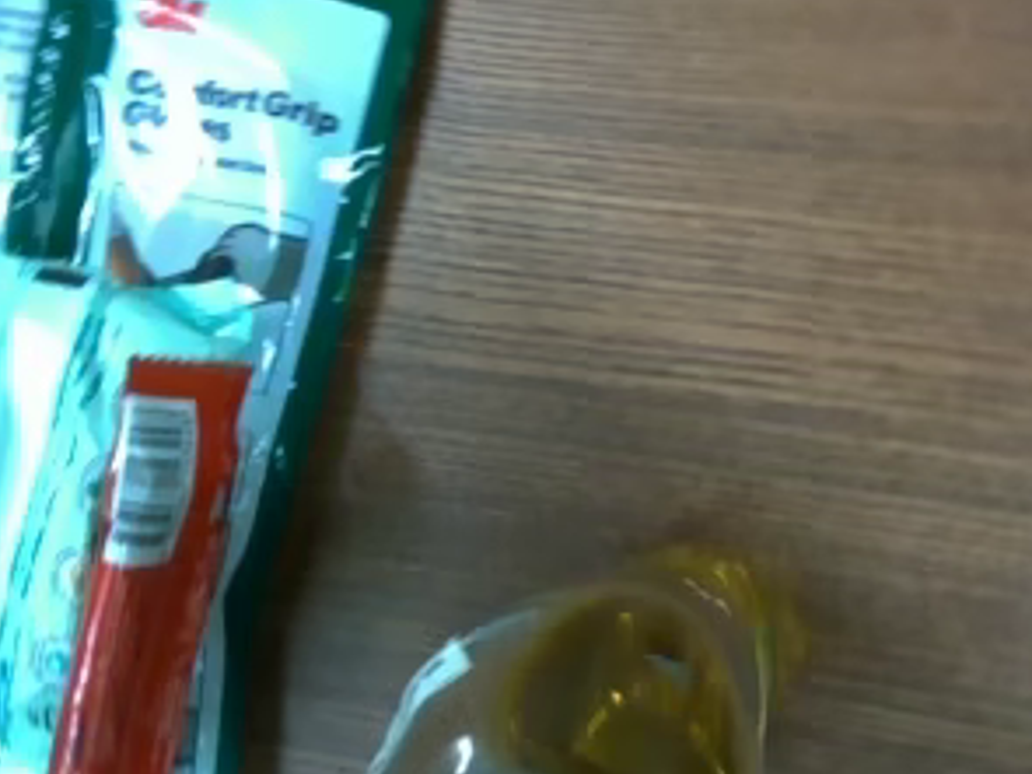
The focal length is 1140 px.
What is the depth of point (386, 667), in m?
0.26
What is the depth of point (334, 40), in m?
0.24
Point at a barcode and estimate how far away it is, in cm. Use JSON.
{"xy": [155, 457], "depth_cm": 21.3}
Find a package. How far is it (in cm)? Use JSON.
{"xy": [141, 54], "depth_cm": 24.8}
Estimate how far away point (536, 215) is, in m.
0.25
